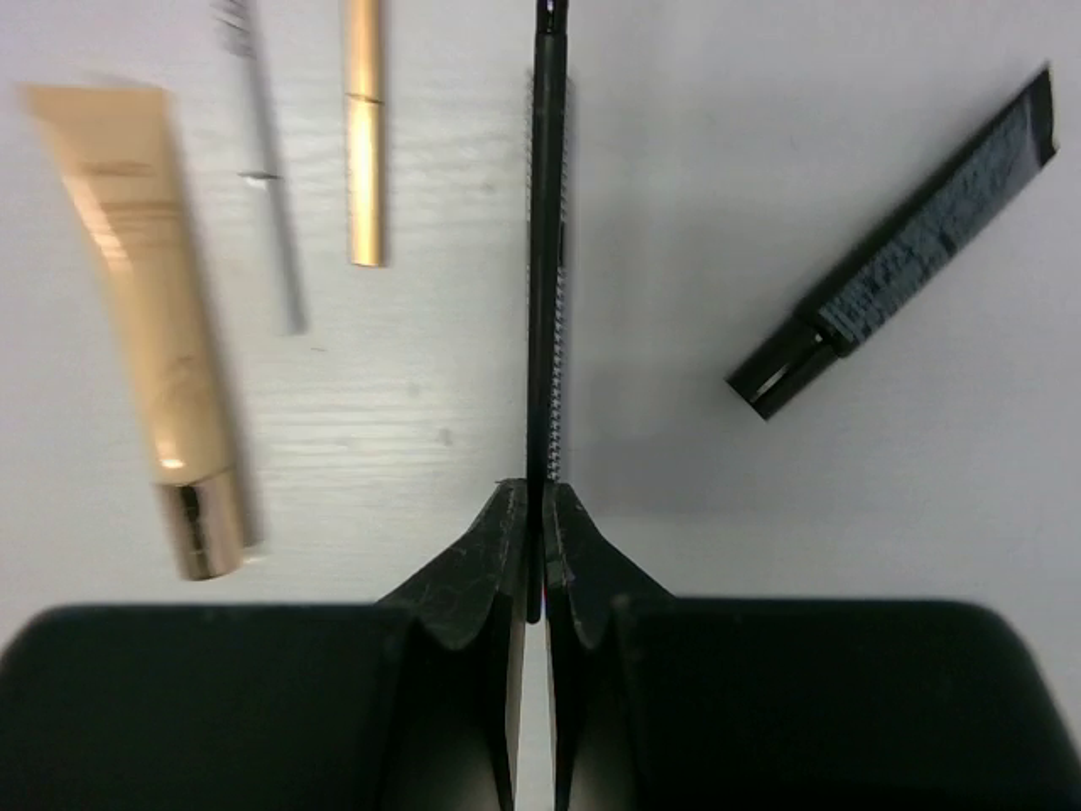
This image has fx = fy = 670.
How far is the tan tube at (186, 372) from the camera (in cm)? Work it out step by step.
Physical size ≈ 13.1 cm
Opposite edges: (93, 86), (246, 552)
Size in pixels = √((246 - 93)² + (552 - 86)²) = 490 px
Distance from the camera = focal length · physical size / size in pixels = 670 · 13.1 / 490 = 17.9 cm
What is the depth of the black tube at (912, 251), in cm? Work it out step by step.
Physical size ≈ 1.9 cm
Opposite edges: (883, 221), (933, 274)
Size in pixels = √((933 - 883)² + (274 - 221)²) = 73 px
Distance from the camera = focal length · physical size / size in pixels = 670 · 1.9 / 73 = 17.4 cm
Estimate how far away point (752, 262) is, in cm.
17.8
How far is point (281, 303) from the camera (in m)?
0.18
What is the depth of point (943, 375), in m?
0.18
